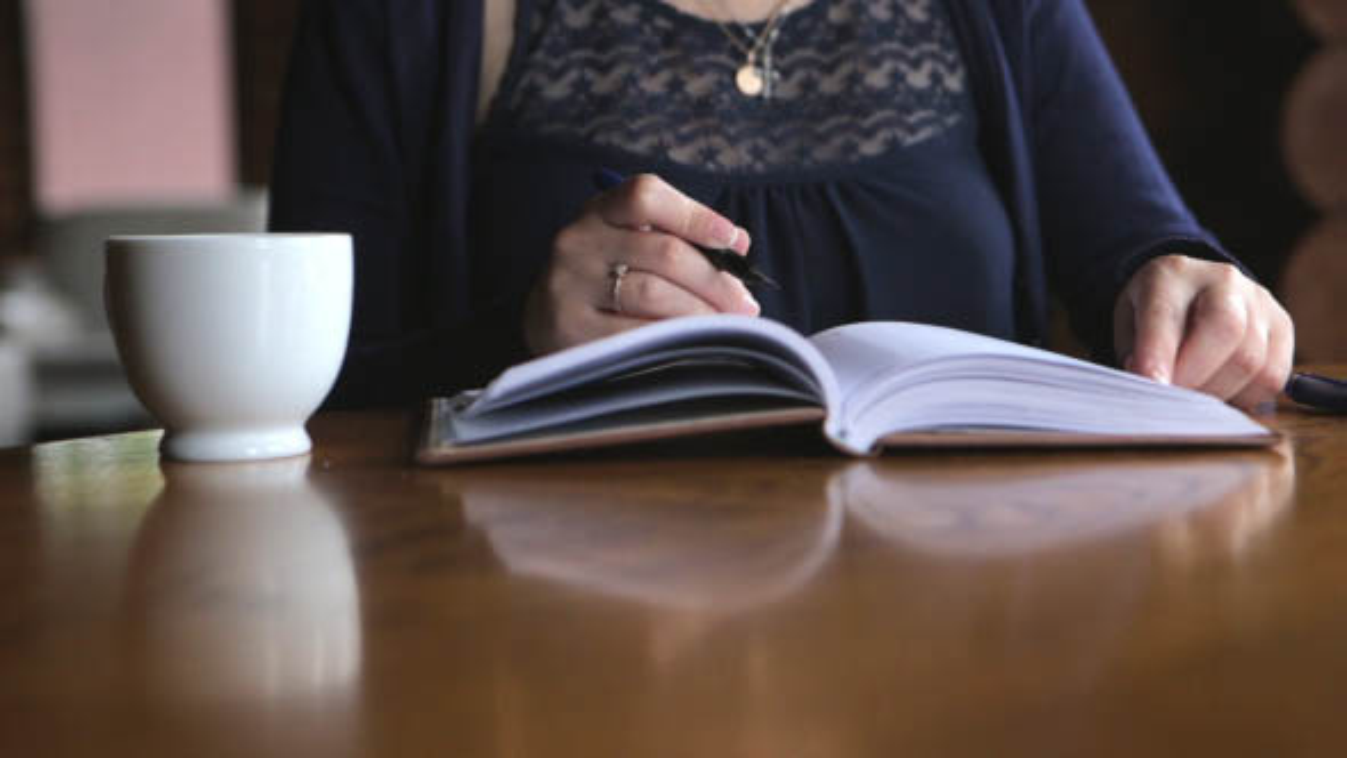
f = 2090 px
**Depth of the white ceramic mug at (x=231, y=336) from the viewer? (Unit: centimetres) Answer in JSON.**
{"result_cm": 73.1}

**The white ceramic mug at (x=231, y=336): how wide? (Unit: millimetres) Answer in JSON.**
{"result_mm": 84}

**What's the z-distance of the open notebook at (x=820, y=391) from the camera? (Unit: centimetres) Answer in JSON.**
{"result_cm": 70.8}

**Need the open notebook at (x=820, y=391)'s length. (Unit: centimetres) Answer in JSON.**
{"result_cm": 29.0}

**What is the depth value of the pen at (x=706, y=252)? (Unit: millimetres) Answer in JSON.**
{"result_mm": 832}

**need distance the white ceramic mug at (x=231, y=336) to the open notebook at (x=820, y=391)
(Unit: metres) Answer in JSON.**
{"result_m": 0.207}

